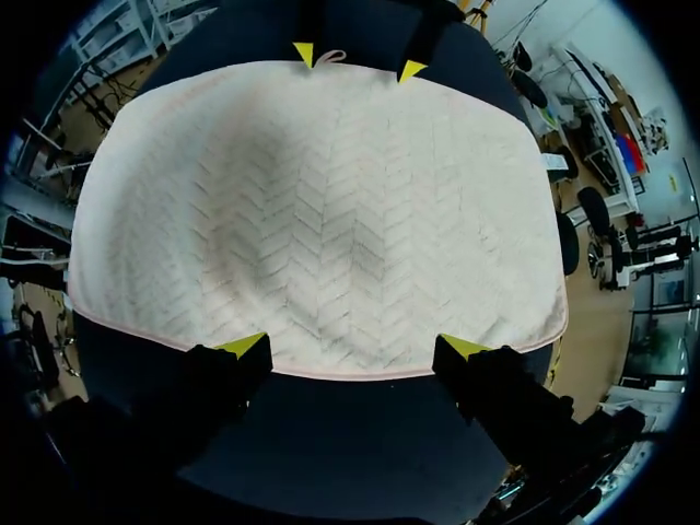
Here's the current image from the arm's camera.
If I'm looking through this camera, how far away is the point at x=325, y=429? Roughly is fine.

Roughly 17 centimeters from the viewpoint.

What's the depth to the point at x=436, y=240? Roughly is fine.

It's 20 centimeters away.

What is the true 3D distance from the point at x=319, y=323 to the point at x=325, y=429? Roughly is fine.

The distance is about 11 centimeters.

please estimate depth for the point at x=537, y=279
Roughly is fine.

21 centimeters, roughly.

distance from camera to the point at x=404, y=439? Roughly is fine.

It's 18 centimeters away.

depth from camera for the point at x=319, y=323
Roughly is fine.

The point at x=319, y=323 sits about 17 centimeters away.

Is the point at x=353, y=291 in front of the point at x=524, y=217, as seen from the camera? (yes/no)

yes

